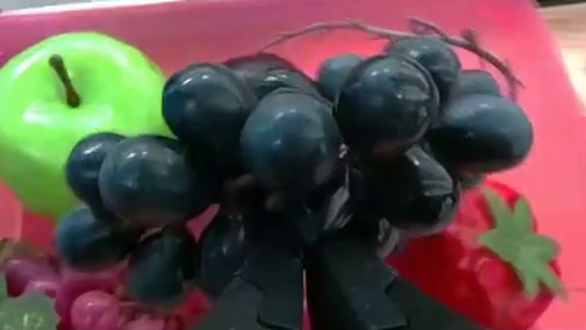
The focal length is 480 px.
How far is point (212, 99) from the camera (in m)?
0.103
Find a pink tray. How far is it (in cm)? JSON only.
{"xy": [195, 30], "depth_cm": 21.6}
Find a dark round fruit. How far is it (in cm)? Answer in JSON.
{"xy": [480, 137], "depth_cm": 10.7}
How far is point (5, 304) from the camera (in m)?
0.162
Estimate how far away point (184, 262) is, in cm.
11.5
